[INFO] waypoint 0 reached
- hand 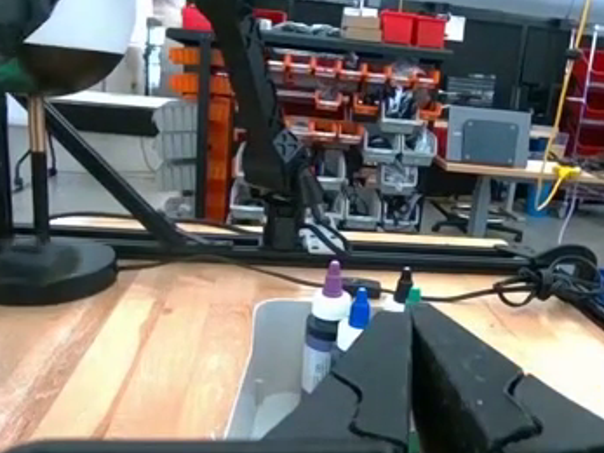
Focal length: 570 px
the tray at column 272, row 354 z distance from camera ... 45 cm
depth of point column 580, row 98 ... 347 cm
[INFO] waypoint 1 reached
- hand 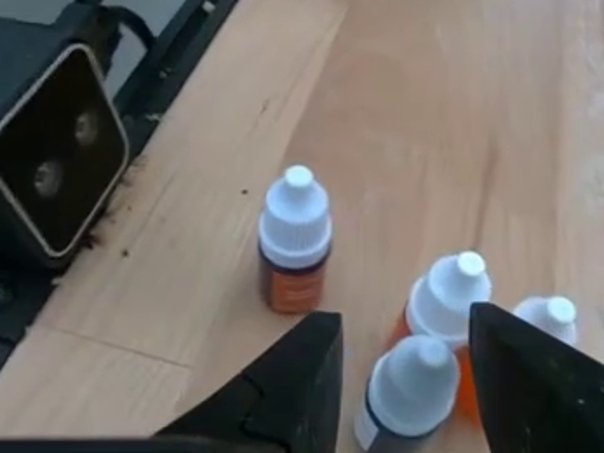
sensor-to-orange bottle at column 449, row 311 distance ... 12 cm
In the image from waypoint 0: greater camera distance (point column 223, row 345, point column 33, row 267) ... Point column 33, row 267
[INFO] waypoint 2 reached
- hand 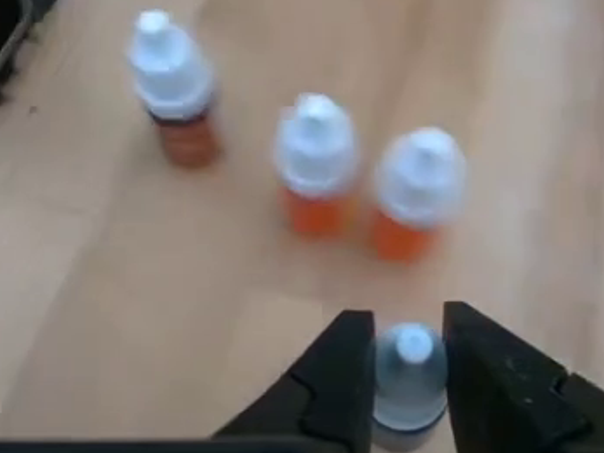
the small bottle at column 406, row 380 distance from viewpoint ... 10 cm
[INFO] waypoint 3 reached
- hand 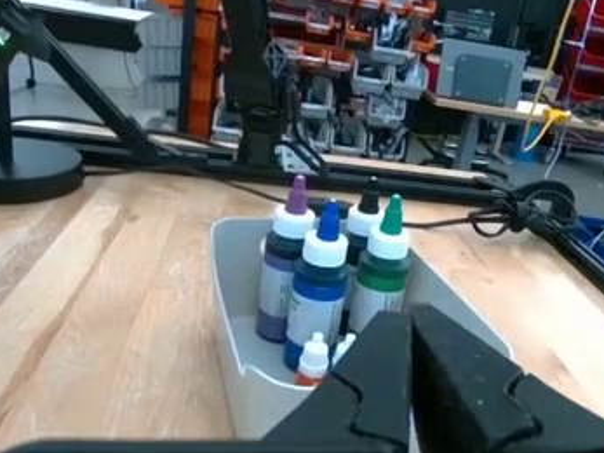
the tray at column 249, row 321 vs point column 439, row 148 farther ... Point column 439, row 148
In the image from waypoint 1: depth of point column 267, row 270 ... 14 cm
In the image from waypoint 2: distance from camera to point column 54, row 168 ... 17 cm
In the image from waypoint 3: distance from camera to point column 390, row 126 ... 222 cm
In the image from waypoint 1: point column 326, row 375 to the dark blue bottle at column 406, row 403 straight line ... 3 cm
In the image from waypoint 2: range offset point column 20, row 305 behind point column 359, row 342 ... 6 cm
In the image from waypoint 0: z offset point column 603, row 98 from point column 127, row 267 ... 280 cm
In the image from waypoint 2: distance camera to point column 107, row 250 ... 16 cm
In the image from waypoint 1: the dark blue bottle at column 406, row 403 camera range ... 11 cm
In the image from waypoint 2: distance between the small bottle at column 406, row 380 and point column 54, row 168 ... 12 cm
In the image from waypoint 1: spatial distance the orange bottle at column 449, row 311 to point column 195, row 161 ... 10 cm
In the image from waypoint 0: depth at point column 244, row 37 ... 62 cm
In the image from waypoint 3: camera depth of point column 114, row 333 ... 40 cm
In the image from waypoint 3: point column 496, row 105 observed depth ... 220 cm
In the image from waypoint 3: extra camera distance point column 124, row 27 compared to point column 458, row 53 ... 129 cm
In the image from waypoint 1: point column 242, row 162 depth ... 19 cm
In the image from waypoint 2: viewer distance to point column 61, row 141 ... 17 cm
